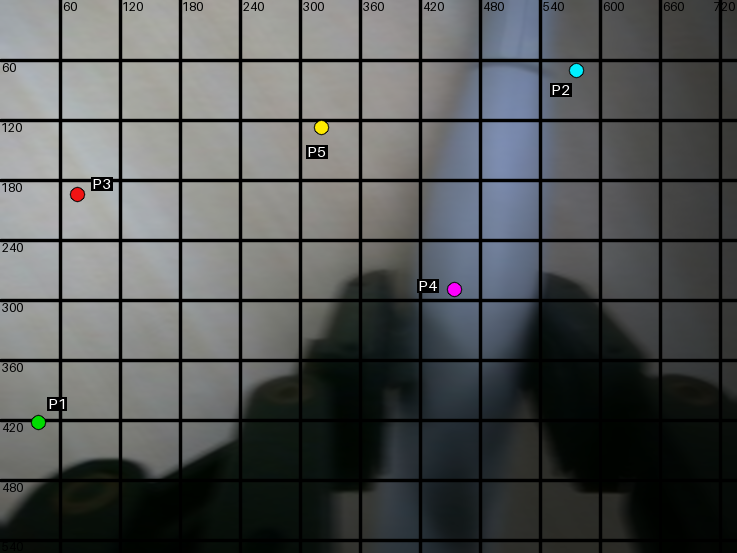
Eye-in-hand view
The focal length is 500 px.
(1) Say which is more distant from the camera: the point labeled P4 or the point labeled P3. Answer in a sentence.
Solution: The point labeled P3, it's more distant.
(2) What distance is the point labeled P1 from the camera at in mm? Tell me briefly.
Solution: Looks like 123 millimeters.
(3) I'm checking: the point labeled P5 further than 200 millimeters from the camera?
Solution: No
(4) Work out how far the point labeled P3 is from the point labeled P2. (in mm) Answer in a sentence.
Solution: The distance is about 114 millimeters.
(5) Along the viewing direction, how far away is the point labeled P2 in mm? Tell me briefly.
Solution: Roughly 106 millimeters.
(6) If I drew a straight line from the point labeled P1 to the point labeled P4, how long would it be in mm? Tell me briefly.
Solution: Close to 105 millimeters.
